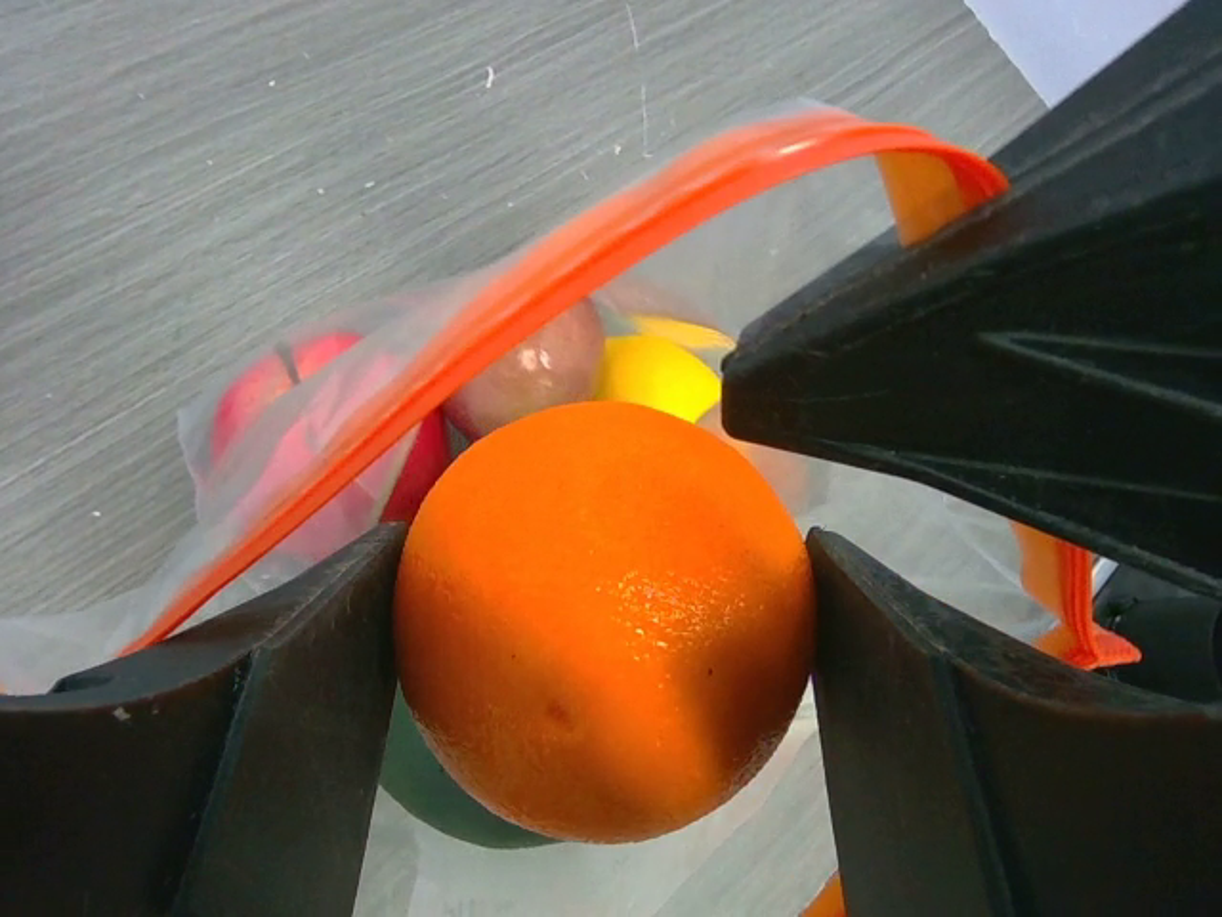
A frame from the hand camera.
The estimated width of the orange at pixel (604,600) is 7cm.
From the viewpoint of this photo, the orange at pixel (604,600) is 11cm away.
